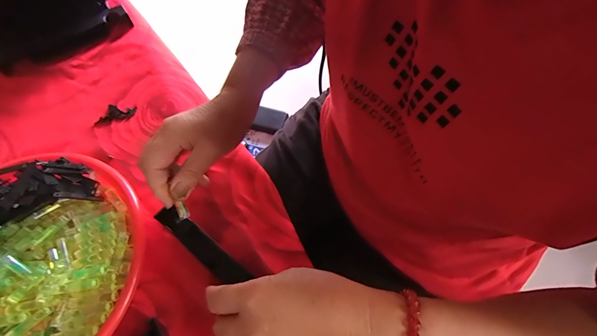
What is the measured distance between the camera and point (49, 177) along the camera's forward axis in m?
0.344

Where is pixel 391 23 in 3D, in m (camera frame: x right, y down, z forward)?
(0.064, -0.100, 0.214)

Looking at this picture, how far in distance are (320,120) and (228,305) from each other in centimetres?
27.7

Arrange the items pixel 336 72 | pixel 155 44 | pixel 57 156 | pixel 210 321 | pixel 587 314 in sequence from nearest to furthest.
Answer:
pixel 587 314 < pixel 336 72 < pixel 210 321 < pixel 57 156 < pixel 155 44

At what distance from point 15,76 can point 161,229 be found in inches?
13.44

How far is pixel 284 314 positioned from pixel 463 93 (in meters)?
0.189

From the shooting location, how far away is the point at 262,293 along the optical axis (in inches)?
9.17

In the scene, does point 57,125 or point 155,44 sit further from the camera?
point 155,44

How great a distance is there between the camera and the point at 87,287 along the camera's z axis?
1.004 feet

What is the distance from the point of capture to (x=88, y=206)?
35.1cm

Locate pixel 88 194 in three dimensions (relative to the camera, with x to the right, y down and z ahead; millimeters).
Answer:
(-240, 31, 354)

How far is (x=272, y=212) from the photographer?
1.273 ft

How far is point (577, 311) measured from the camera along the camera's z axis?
210 mm

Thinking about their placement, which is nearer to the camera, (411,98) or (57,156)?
(411,98)

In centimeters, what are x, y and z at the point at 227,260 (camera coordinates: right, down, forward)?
(-7.9, 10.3, 34.6)

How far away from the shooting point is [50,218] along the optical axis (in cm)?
34.3

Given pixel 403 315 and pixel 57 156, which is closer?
pixel 403 315

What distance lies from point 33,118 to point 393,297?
0.509 m

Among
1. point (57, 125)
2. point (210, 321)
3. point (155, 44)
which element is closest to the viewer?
point (210, 321)

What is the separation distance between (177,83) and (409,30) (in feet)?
1.212

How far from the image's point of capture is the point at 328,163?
412 millimetres

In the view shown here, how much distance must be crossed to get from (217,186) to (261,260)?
0.103m

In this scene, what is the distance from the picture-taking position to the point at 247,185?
1.284ft
